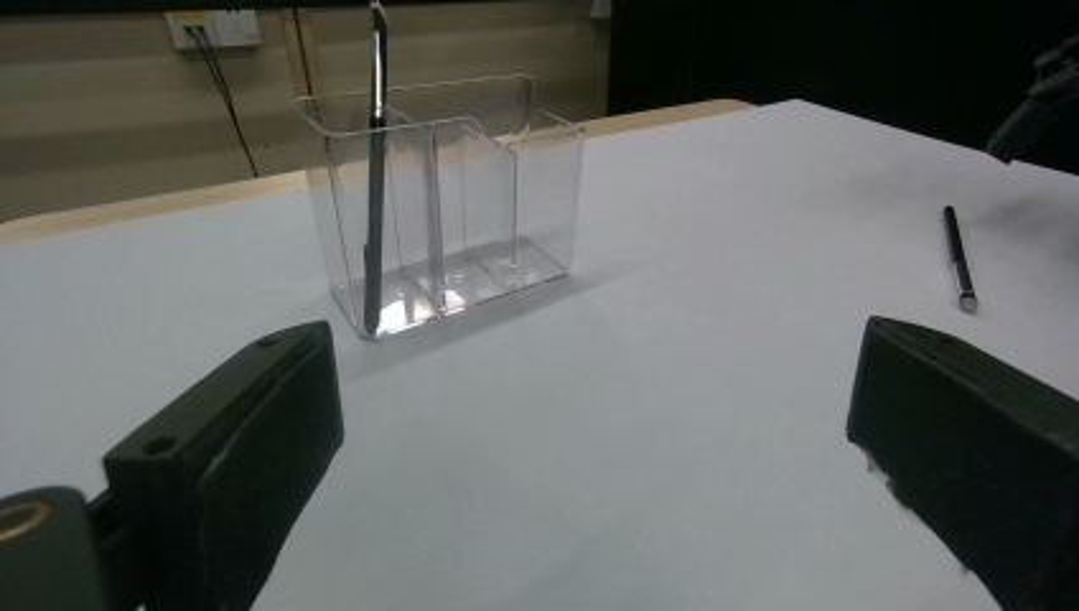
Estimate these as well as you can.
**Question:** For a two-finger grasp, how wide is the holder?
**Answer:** 13.1 centimetres

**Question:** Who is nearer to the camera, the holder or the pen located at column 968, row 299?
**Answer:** the holder

